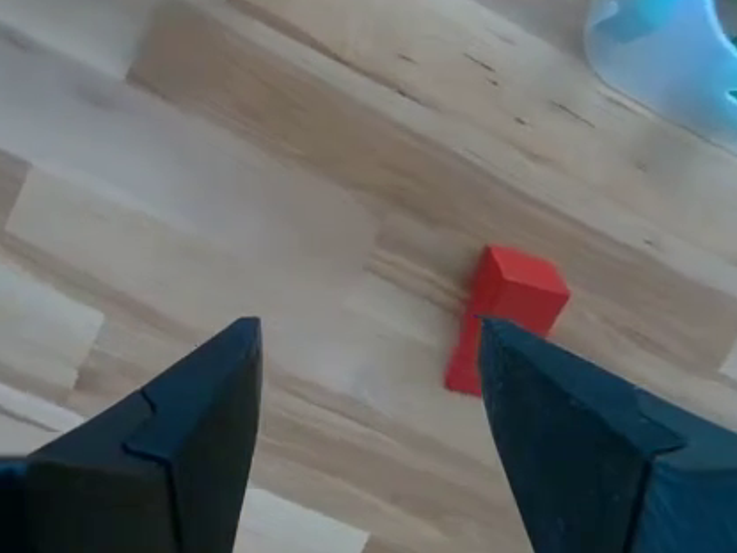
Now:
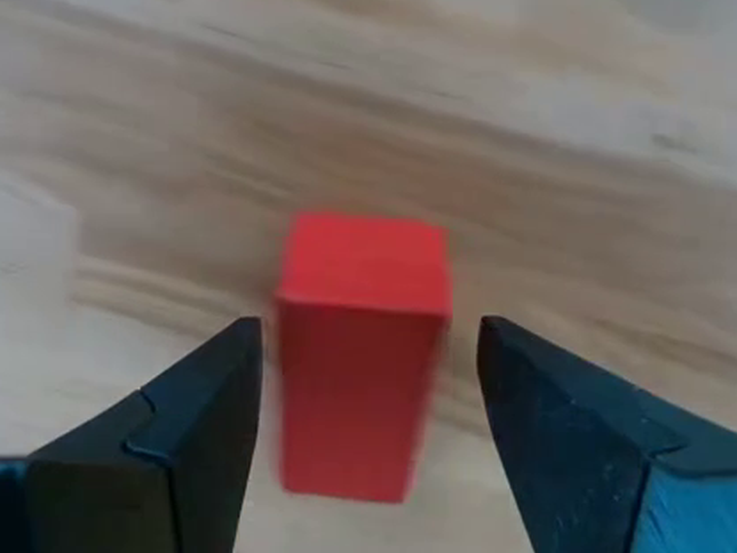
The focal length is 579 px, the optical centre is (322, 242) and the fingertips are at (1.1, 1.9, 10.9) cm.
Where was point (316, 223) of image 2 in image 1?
[505, 250]
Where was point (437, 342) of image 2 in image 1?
[565, 308]
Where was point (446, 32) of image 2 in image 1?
[573, 179]
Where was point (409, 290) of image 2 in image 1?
[547, 283]
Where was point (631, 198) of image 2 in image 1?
[636, 265]
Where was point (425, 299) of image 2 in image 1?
[555, 287]
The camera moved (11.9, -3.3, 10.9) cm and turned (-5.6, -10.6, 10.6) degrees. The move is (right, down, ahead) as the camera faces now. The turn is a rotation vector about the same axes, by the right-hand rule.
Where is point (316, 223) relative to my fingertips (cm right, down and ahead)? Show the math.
Same point in image 1: (505, 250)
Lens distortion: small
With the camera's turn undone = (505, 250) rotated by (5.6, 10.6, -10.6) degrees = (625, 144)
Disparity in x = 625 − 316 = 309 px
Pixels from centre = 625 − 322 = 303 px
Depth = (focal length × move right − pixels from centre × move ahead) ÷ disparity = (579 × 11.9 − 303 × 10.9) ÷ 309 = (6890.1 − 3302.7) ÷ 309 = 3587.4 ÷ 309 = 11.6 cm
Right of the camera = (x − centre x) × depth ÷ focal length = (316 − 322) × 11.6 ÷ 579 = -0.1 cm
Down from the camera = (y − centre y) × depth ÷ focal length = (223 − 242) × 11.6 ÷ 579 = -0.4 cm
Offset = (right, down, depth) − fingertips = (-0.1, -0.4, 11.6) − (1.1, 1.9, 10.9) = (-1.2, -2.3, 0.7) cm
Would the fingertips close on that exact spot? no
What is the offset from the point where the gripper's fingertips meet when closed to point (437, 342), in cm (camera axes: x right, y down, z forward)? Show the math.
Same point in image 1: (565, 308)
Lens distortion: small
With the camera's turn undone = (565, 308) rotated by (5.6, 10.6, -10.6) degrees = (706, 194)
Disparity in x = 706 − 437 = 269 px
Pixels from centre = 706 − 322 = 384 px
Depth = (focal length × move right − pixels from centre × move ahead) ÷ disparity = (579 × 11.9 − 384 × 10.9) ÷ 269 = (6890.1 − 4185.6) ÷ 269 = 2704.5 ÷ 269 = 10.1 cm
Right of the camera = (x − centre x) × depth ÷ focal length = (437 − 322) × 10.1 ÷ 579 = 2.0 cm
Down from the camera = (y − centre y) × depth ÷ focal length = (342 − 242) × 10.1 ÷ 579 = 1.7 cm
Offset = (right, down, depth) − fingertips = (2.0, 1.7, 10.1) − (1.1, 1.9, 10.9) = (0.9, -0.2, -0.8) cm
Would the fingertips close on that exact spot? yes
